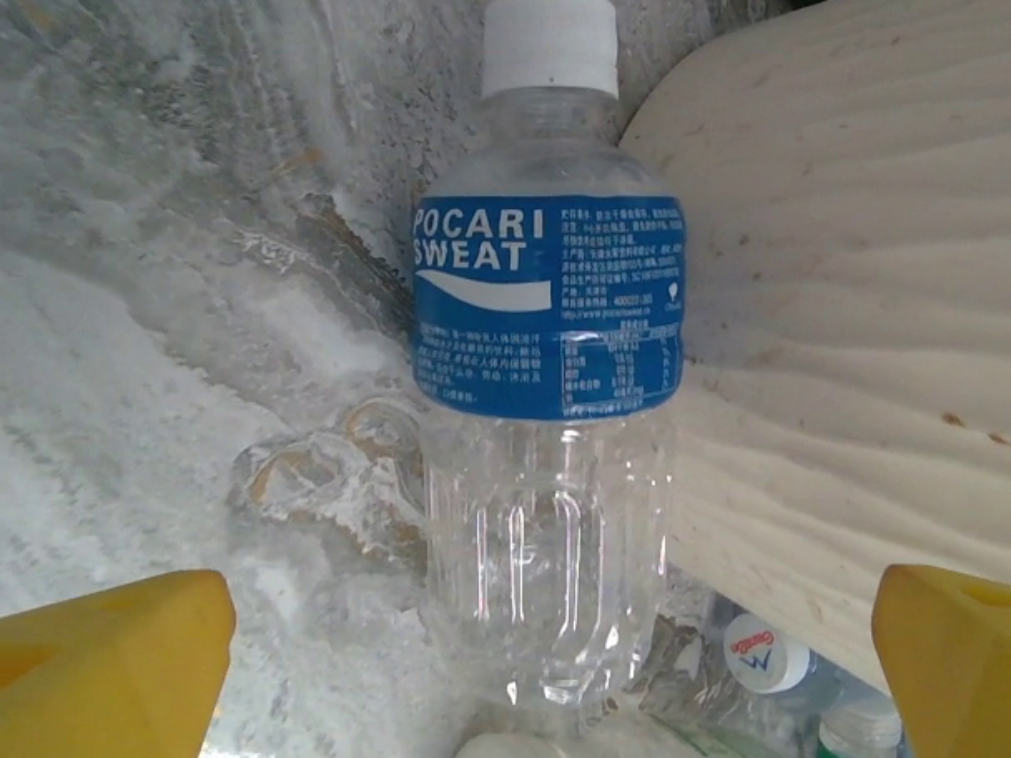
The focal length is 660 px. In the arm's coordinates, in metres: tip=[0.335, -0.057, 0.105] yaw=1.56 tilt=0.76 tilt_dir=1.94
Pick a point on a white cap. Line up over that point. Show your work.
White cap: at (549, 35)
Where the gripper would land: (304, 451)
Gap right in the image ≈ 0.040 m
Gap up in the image ≈ 0.092 m
Image right, in the arm's axes = (cos(yaw), sin(yaw)) = (cos(1.56), sin(1.56)) = (0.011, 1.000)
Image up, in the arm's axes = (-sin(yaw), cos(yaw)) = (-1.000, 0.011)
Move = gap right × image right + gap up × image up = 0.040 × (0.011, 1.000) + 0.092 × (-1.000, 0.011) = (-0.092, 0.041) m
Target = tip + move = (0.335, -0.057) + (-0.092, 0.041) = (0.243, -0.016) m
Length of the move = √((-0.092)² + 0.041²) = 0.101 m
Lined up before the move (within 0.02 m)? 0.101 ≥ 0.02, so no
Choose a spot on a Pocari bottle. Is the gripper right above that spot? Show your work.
Pocari bottle: at (549, 241)
Where the gripper would land: (304, 451)
Gap right in the image ≈ 0.029 m
Gap up in the image ≈ 0.050 m
Image right, in the arm's axes = (cos(yaw), sin(yaw)) = (cos(1.56), sin(1.56)) = (0.011, 1.000)
Image up, in the arm's axes = (-sin(yaw), cos(yaw)) = (-1.000, 0.011)
Move = gap right × image right + gap up × image up = 0.029 × (0.011, 1.000) + 0.050 × (-1.000, 0.011) = (-0.050, 0.030) m
Target = tip + move = (0.335, -0.057) + (-0.050, 0.030) = (0.285, -0.027) m
Length of the move = √((-0.050)² + 0.030²) = 0.058 m
Lined up (within 0.02 m)? 0.058 ≥ 0.02, so no
